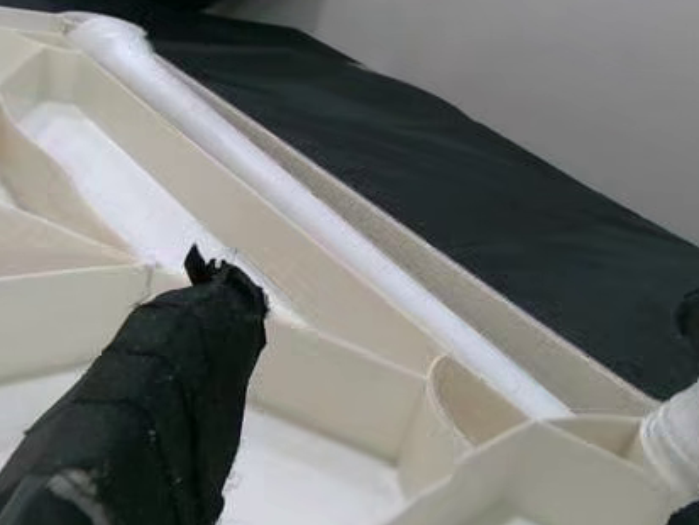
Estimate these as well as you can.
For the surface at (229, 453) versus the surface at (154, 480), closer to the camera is the surface at (154, 480).
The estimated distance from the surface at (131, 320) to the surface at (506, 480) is 0.160 m.
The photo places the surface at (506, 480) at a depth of 0.214 m.
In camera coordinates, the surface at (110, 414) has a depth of 0.069 m.
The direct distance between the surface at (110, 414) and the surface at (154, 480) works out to 0.008 m.
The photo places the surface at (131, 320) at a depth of 0.086 m.
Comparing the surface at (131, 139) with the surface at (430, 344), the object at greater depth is the surface at (131, 139).
